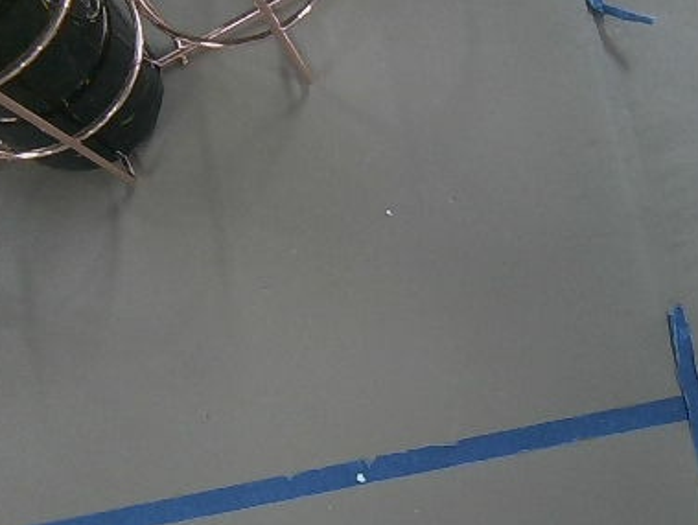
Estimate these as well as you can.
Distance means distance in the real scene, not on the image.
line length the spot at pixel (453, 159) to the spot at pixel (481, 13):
3 inches
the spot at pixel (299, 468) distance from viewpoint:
14 inches
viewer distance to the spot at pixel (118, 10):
14 inches
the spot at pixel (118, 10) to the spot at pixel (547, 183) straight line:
7 inches
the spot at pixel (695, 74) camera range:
14 inches
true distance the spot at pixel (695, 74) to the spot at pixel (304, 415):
9 inches
